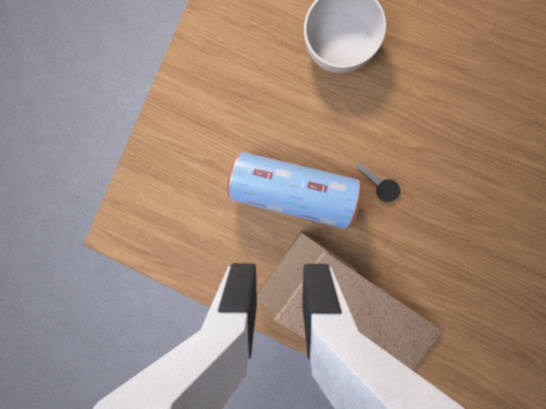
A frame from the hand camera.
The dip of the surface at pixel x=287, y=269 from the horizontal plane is 0 degrees.
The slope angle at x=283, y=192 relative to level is 11 degrees.
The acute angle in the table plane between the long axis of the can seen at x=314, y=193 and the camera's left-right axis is 14 degrees.
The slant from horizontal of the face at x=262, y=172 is 20 degrees.
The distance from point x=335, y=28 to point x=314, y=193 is 0.194 meters.
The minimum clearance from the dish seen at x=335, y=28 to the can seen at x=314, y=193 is 0.107 meters.
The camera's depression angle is 85 degrees.
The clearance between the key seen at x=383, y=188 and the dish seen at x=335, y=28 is 0.098 meters.
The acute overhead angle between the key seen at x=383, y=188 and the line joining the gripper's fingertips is 42 degrees.
